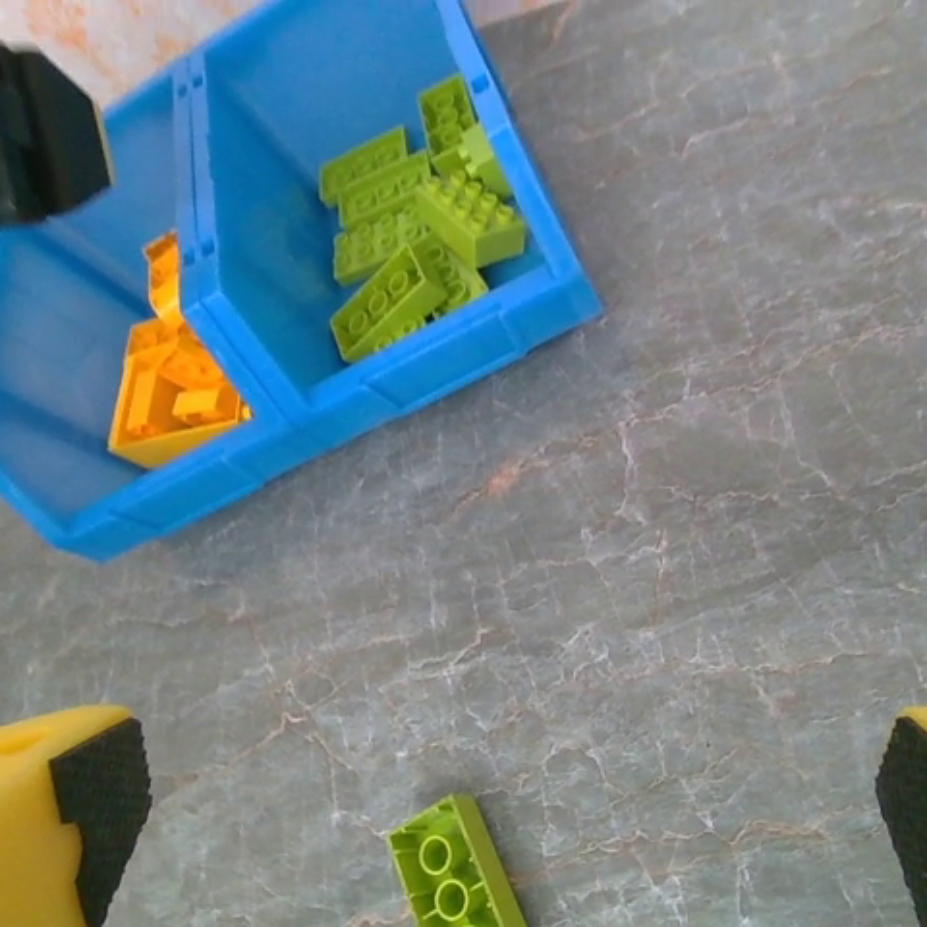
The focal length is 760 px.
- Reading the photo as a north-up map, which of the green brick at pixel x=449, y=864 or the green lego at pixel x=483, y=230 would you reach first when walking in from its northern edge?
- the green lego
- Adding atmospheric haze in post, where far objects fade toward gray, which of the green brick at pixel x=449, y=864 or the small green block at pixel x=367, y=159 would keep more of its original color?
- the green brick
